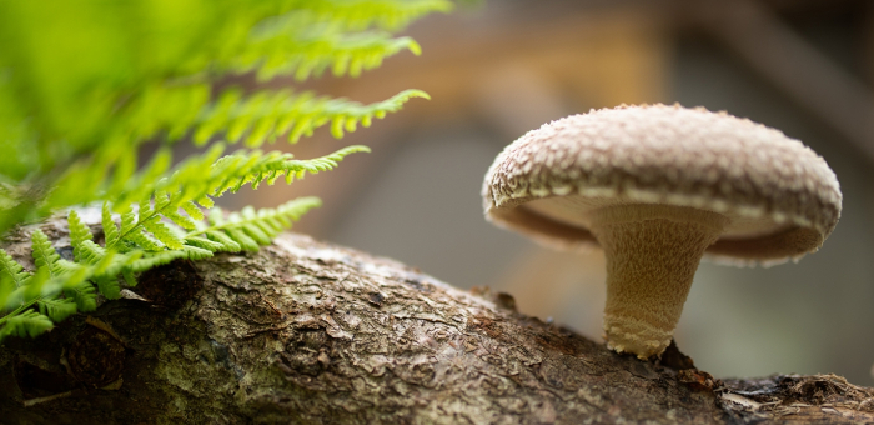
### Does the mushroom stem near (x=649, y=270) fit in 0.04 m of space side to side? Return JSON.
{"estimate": true}

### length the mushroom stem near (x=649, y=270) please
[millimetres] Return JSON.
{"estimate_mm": 35}

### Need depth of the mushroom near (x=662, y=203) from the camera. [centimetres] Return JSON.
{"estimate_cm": 11.8}

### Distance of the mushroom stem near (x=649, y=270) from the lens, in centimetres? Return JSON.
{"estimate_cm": 13.2}

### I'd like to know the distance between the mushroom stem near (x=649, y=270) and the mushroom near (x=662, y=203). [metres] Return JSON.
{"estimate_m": 0.021}

